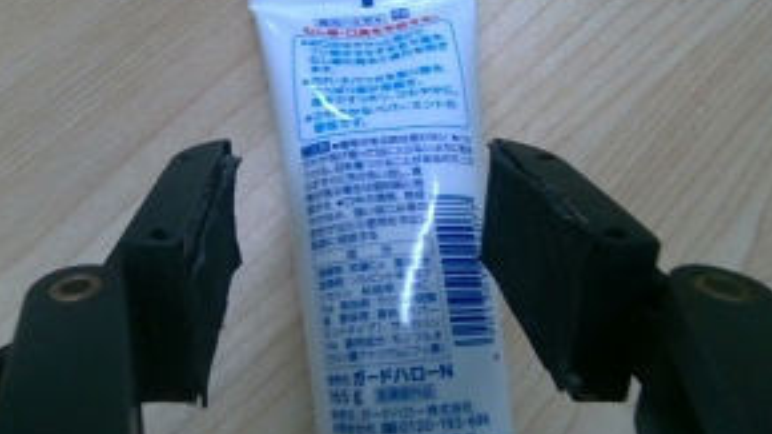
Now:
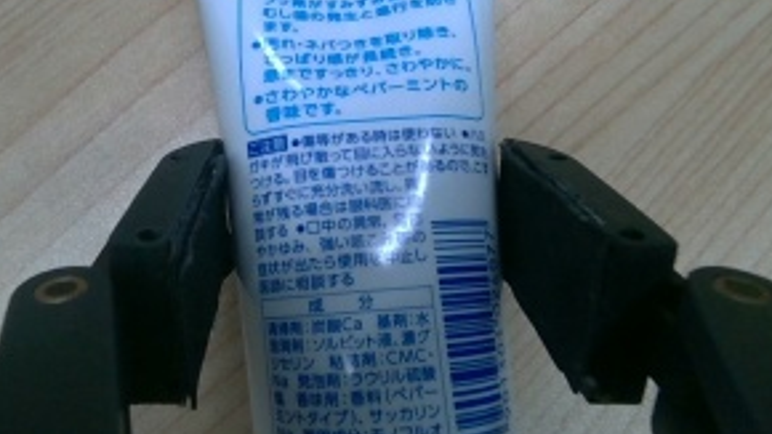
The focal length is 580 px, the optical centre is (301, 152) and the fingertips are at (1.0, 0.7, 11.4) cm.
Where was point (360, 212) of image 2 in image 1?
[380, 190]
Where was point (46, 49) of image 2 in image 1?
[152, 92]
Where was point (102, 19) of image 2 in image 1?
[192, 70]
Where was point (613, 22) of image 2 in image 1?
[571, 61]
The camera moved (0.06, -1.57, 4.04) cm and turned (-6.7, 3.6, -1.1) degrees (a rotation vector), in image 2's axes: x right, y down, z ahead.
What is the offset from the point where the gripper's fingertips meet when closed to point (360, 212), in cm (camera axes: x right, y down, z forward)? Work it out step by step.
In image 1: (380, 190)
Lens distortion: small
Without the rotation = (380, 190) rotated by (6.7, -3.6, 1.1) degrees = (343, 123)
Parallax in y = 123 - 212 = -89 px
Pixels from centre = 123 - 152 = -29 px
Depth = (focal length · move down - pixels from centre · move ahead) / parallax = (580 · (-1.57) - (-29) · 4.04) / (-89) = (-910.6 - (-117.16)) / (-89) = -793.44 / (-89) = 8.9 cm
Right of the camera = (x - centre x) · depth / focal length = (360 - 301) · 8.9 / 580 = 0.9 cm
Down from the camera = (y - centre y) · depth / focal length = (212 - 152) · 8.9 / 580 = 0.9 cm
Offset = (right, down, depth) - fingertips = (0.9, 0.9, 8.9) - (1.0, 0.7, 11.4) = (-0.1, 0.2, -2.5) cm
If I closed now, would that point be between the fingertips? yes
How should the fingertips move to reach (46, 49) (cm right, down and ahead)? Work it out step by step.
In image 1: (152, 92)
Lens distortion: small
Without the rotation = (152, 92) rotated by (6.7, -3.6, 1.1) degrees = (111, 17)
Parallax in x = 111 - 46 = 65 px
Pixels from centre = 111 - 301 = -190 px
Depth = (focal length · move right - pixels from centre · move ahead) / parallax = (580 · 0.06 - (-190) · 4.04) / 65 = (34.8 - (-767.6)) / 65 = 802.4 / 65 = 12.3 cm
Right of the camera = (x - centre x) · depth / focal length = (46 - 301) · 12.3 / 580 = -5.4 cm
Down from the camera = (y - centre y) · depth / focal length = (49 - 152) · 12.3 / 580 = -2.2 cm
Offset = (right, down, depth) - fingertips = (-5.4, -2.2, 12.3) - (1.0, 0.7, 11.4) = (-6.4, -2.9, 0.9) cm
If I closed now, would that point be between the fingertips? no
